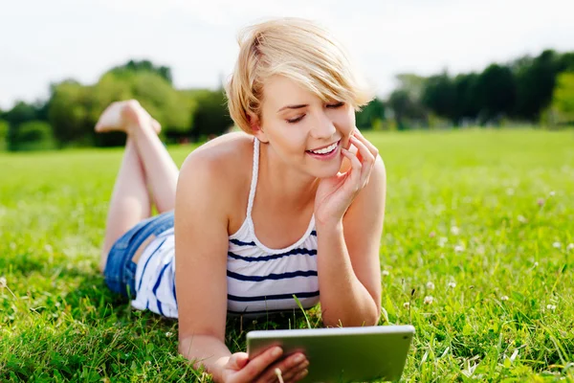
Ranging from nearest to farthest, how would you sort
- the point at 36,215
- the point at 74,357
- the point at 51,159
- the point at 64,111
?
the point at 74,357 < the point at 36,215 < the point at 51,159 < the point at 64,111

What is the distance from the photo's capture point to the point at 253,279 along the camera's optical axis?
8.96ft

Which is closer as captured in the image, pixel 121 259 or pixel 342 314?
pixel 342 314

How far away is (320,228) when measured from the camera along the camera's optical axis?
240cm

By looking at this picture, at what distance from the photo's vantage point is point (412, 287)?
3273 millimetres

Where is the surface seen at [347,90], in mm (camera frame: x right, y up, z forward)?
(237, 394, 2232)

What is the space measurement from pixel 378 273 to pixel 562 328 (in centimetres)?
83

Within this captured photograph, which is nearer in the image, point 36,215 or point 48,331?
point 48,331

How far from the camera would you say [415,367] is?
229cm

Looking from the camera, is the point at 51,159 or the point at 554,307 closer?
the point at 554,307

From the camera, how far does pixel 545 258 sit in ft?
12.1

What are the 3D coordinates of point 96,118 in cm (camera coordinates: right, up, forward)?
(-2293, 879, 6875)

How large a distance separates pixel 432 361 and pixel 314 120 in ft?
3.56

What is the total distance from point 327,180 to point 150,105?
246 feet

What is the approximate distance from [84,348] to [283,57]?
1491 mm

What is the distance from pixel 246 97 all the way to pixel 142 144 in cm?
226

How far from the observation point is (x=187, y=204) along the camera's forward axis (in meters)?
2.44

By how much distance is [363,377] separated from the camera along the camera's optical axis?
2109mm

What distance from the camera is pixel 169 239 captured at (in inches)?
135

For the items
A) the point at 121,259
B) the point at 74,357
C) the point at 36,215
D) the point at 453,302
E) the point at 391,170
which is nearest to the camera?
the point at 74,357

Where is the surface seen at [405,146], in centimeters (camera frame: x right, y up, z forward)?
(547, 211, 2652)

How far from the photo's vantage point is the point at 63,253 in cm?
453

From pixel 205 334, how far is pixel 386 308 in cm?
100
